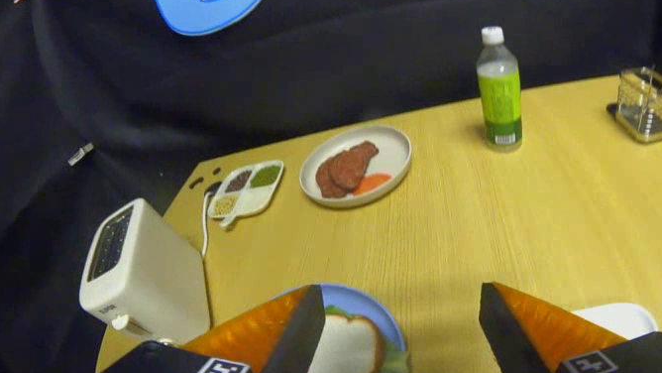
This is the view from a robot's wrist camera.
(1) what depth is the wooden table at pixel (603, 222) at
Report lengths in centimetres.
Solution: It's 28 cm away.
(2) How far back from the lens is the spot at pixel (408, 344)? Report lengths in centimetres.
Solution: I'd say 29 cm.
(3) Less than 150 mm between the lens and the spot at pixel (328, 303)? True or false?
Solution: False.
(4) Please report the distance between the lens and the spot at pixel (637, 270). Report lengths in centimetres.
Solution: Its depth is about 21 cm.
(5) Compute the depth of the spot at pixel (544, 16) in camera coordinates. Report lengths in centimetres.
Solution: I'd say 46 cm.
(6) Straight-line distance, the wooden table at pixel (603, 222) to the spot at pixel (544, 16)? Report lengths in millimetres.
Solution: Looks like 502 mm.
